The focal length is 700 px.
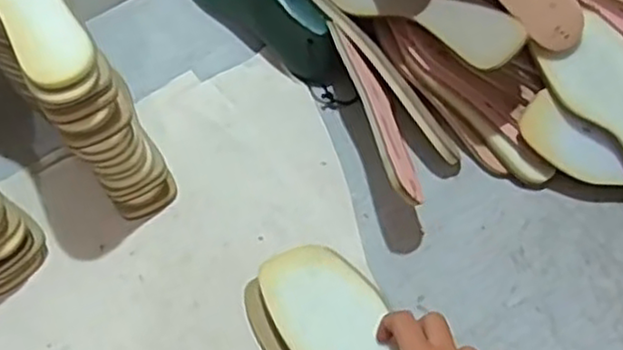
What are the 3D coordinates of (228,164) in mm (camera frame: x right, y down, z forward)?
(-80, -11, 687)

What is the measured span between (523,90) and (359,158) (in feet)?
0.567

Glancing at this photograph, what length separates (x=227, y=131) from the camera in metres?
0.705

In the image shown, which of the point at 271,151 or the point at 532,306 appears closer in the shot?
the point at 532,306

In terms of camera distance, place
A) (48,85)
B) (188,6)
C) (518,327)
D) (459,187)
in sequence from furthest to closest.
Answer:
(188,6)
(459,187)
(518,327)
(48,85)

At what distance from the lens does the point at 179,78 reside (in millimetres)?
746

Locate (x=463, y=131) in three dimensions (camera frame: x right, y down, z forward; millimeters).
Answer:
(151, -43, 678)

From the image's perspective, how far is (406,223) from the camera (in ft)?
2.140

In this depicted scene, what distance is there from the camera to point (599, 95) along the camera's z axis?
24.28 inches

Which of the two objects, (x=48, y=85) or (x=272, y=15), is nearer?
(x=48, y=85)

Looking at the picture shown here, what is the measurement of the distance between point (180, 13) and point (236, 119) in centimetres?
16.7

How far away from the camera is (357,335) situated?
0.569 m

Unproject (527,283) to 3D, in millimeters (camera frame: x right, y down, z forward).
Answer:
(194, 97, 620)

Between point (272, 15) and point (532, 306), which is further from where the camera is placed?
point (272, 15)

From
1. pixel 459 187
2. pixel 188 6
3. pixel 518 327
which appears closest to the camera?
pixel 518 327

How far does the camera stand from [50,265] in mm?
653

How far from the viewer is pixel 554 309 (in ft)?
1.986

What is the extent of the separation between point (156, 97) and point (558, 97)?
0.404 meters

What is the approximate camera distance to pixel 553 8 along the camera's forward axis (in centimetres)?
59.9

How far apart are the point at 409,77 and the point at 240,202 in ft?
0.683

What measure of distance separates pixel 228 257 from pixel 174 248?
0.169 ft

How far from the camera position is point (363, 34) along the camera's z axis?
0.688 metres

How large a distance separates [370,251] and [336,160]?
10.3cm
